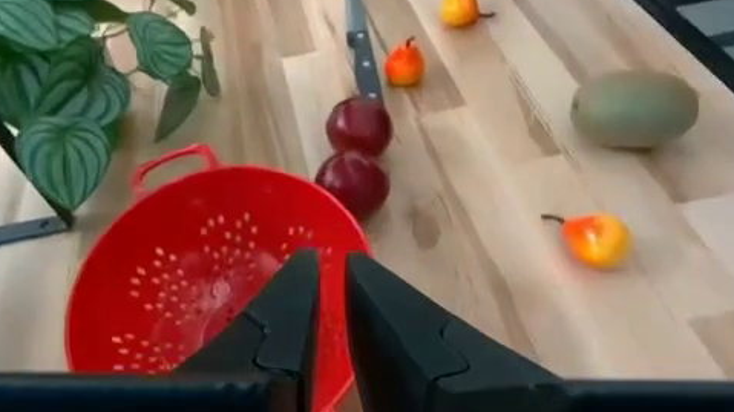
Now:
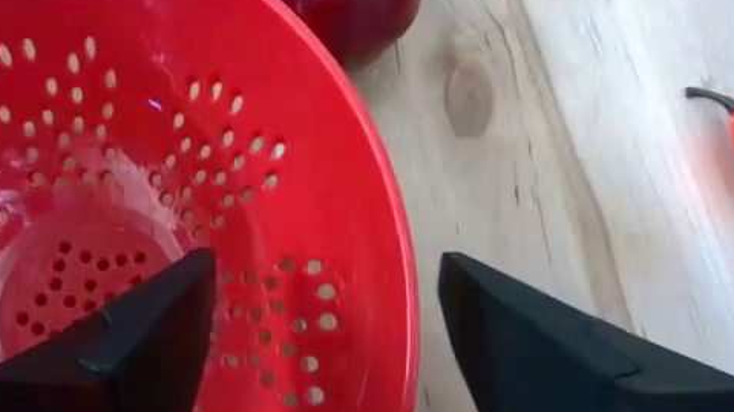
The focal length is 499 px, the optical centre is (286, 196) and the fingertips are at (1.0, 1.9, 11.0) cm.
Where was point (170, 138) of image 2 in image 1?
[281, 252]
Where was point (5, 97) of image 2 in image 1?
[208, 239]
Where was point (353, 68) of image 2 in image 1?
[363, 218]
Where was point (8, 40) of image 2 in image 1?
[213, 216]
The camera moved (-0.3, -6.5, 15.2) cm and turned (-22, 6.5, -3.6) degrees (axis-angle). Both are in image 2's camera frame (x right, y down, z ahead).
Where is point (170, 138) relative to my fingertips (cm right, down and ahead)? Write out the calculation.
Match in image 1: (281, 252)
Lens distortion: small
Without the rotation = (281, 252) rotated by (22, -6.5, 3.6) degrees = (225, 54)
Disparity in y = 54 - 138 = -84 px
Pixels from centre = 54 - 196 = -142 px
Depth = (focal length × move down - pixels from centre × move ahead) / disparity = (499 × (-6.5) - (-142) × 15.2) / (-84) = (-3243.5 - (-2158.4)) / (-84) = -1085.1 / (-84) = 12.9 cm
Right of the camera = (x - centre x) × depth / focal length = (170 - 286) × 12.9 / 499 = -3.0 cm
Down from the camera = (y - centre y) × depth / focal length = (138 - 196) × 12.9 / 499 = -1.5 cm
Offset = (right, down, depth) - fingertips = (-3.0, -1.5, 12.9) - (1.0, 1.9, 11.0) = (-4.0, -3.4, 1.9) cm
Between the fingers? no
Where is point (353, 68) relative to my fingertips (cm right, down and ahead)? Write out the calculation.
Match in image 1: (363, 218)
Lens distortion: small
Without the rotation = (363, 218) rotated by (22, -6.5, 3.6) degrees = (313, 24)
Disparity in y = 24 - 68 = -44 px
Pixels from centre = 24 - 196 = -172 px
Depth = (focal length × move down - pixels from centre × move ahead) / disparity = (499 × (-6.5) - (-172) × 15.2) / (-44) = (-3243.5 - (-2614.4)) / (-44) = -629.1 / (-44) = 14.3 cm
Right of the camera = (x - centre x) × depth / focal length = (353 - 286) × 14.3 / 499 = 1.9 cm
Down from the camera = (y - centre y) × depth / focal length = (68 - 196) × 14.3 / 499 = -3.7 cm
Offset = (right, down, depth) - fingertips = (1.9, -3.7, 14.3) - (1.0, 1.9, 11.0) = (0.9, -5.6, 3.3) cm
Between the fingers? no
